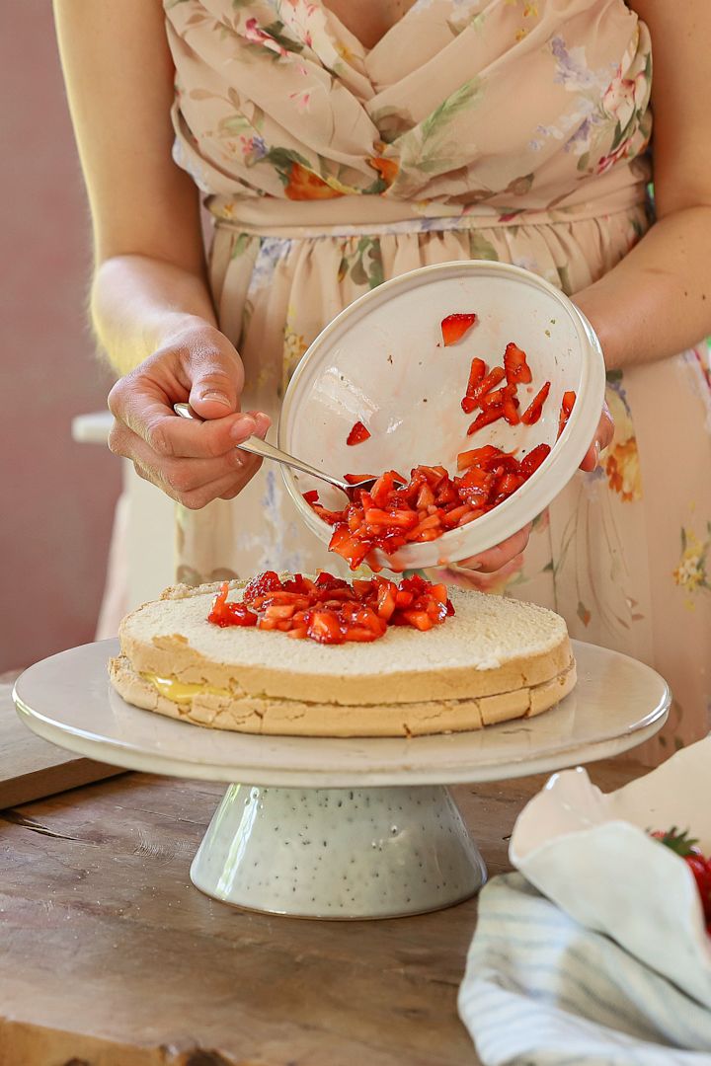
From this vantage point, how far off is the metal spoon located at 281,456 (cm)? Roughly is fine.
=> 104 cm
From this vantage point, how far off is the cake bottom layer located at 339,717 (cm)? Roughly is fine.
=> 91 cm
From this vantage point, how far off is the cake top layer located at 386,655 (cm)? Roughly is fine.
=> 94 cm
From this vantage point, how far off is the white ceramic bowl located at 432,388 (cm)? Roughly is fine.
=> 112 cm
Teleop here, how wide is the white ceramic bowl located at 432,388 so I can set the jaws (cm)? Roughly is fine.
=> 18 cm
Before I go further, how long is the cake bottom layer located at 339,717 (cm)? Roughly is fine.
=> 20 cm
